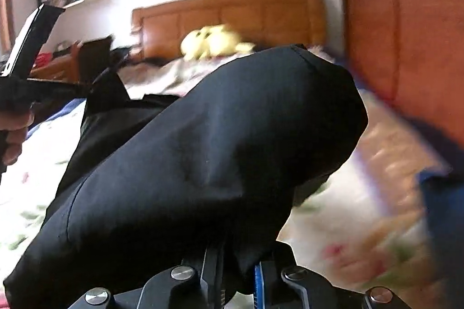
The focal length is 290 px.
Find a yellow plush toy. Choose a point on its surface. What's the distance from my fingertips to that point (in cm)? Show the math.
Where the fingertips would meet: at (239, 231), depth ≈ 12.9 cm
Yellow plush toy: at (210, 41), depth ≈ 181.3 cm
Ahead = object depth - fingertip depth = 181.3 - 12.9 = 168.4 cm
Right of the fingertips ≈ -17.6 cm
Down from the fingertips ≈ -75.3 cm
Total distance = √(ahead² + right² + down²) = √(168.4² + (-17.6)² + (-75.3)²) = 185.3 cm
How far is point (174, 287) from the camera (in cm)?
7.2
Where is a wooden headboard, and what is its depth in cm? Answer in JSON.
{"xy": [267, 17], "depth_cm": 189.8}
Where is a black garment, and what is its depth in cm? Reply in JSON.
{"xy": [235, 169], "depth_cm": 9.6}
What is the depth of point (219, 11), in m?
1.905
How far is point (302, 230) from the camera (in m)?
0.336
